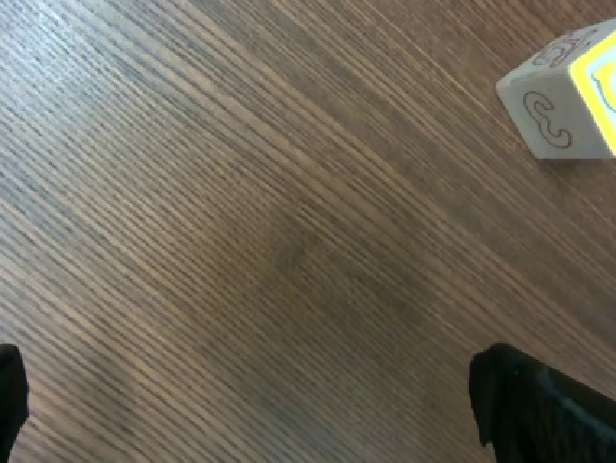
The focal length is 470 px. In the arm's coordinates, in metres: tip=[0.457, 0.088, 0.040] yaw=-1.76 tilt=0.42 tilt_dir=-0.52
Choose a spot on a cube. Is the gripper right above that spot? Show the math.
Cube: at (597, 88)
Where the gripper would land: (230, 302)
Gap right in the image ≈ 0.095 m
Gap up in the image ≈ 0.064 m
Image right, in the arm's axes = (cos(yaw), sin(yaw)) = (cos(-1.76), sin(-1.76)) = (-0.188, -0.982)
Image up, in the arm's axes = (-sin(yaw), cos(yaw)) = (0.982, -0.188)
Move = gap right × image right + gap up × image up = 0.095 × (-0.188, -0.982) + 0.064 × (0.982, -0.188) = (0.045, -0.105) m
New position = tip + move = (0.457, 0.088) + (0.045, -0.105) = (0.502, -0.017) m
Length of the move = √(0.045² + (-0.105)²) = 0.114 m
Lined up (within 0.02 m)? 0.114 ≥ 0.02, so no
